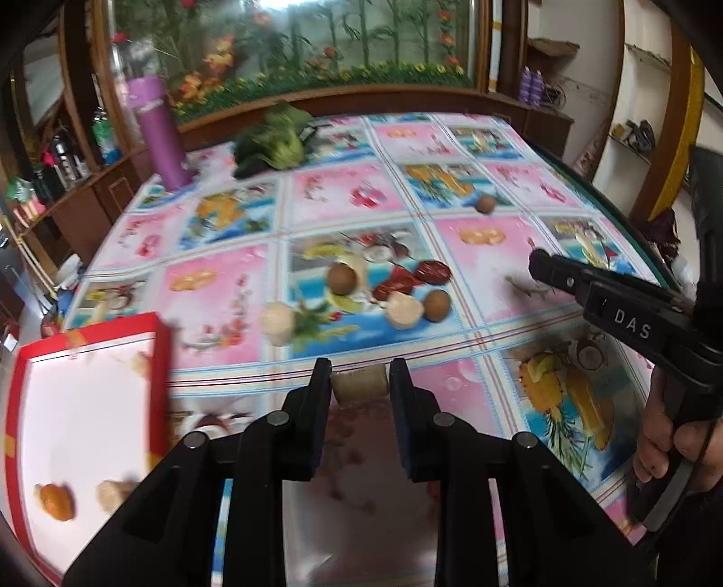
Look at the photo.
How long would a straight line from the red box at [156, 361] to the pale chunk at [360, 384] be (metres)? Measured point to point, the red box at [156, 361] and the pale chunk at [360, 384] are 0.156 metres apart.
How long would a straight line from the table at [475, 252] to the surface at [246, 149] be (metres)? Measured point to point, the table at [475, 252] and the surface at [246, 149] are 0.316 metres apart.
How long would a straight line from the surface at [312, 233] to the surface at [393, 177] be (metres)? Measured point to point, the surface at [312, 233] and the surface at [393, 177] are 0.148 metres apart.
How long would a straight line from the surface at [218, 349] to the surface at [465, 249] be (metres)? Measured point to point, the surface at [218, 349] and the surface at [465, 249] are 0.230 metres apart.
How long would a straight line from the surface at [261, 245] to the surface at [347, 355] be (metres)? Measured point to point, the surface at [261, 245] and the surface at [347, 355] are 0.146 metres apart.
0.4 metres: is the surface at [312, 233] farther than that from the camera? No.
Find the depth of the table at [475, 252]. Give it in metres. The camera sees the table at [475, 252] at a depth of 0.242 metres.
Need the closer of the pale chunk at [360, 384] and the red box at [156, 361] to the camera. Of the pale chunk at [360, 384] and the red box at [156, 361], the camera is closer to the pale chunk.
